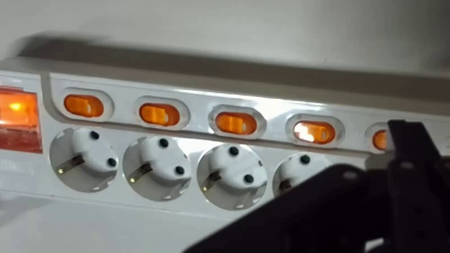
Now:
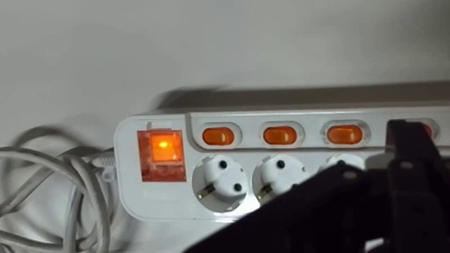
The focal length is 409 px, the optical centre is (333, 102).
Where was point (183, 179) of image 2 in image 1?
[38, 150]
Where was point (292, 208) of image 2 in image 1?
on the gripper
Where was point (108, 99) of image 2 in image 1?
out of view
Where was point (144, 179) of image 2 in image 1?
out of view
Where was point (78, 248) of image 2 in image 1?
out of view
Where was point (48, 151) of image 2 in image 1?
out of view
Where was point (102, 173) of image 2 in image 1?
out of view
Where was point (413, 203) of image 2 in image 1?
on the gripper
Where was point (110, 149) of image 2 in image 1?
out of view
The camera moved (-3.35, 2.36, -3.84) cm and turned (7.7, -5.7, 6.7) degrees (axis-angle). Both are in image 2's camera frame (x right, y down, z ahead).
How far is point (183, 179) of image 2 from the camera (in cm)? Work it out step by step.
Same point in image 1: (38, 150)
Lens distortion: small
With the camera's turn undone = (38, 150) rotated by (-7.7, 5.7, -6.7) degrees = (99, 233)
Disparity in x = 99 - 183 = -84 px
Pixels from centre = 99 - 333 = -234 px
Depth = (focal length × move right - pixels from centre × move ahead) / disparity = (409 × (-3.35) - (-234) × (-3.84)) / (-84) = (-1370.15 - 898.56) / (-84) = -2268.71 / (-84) = 27.0 cm
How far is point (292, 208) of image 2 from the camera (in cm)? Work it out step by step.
Same point in image 1: it moves with the camera, so can't triangulate
Depth ≈ 10.4 cm
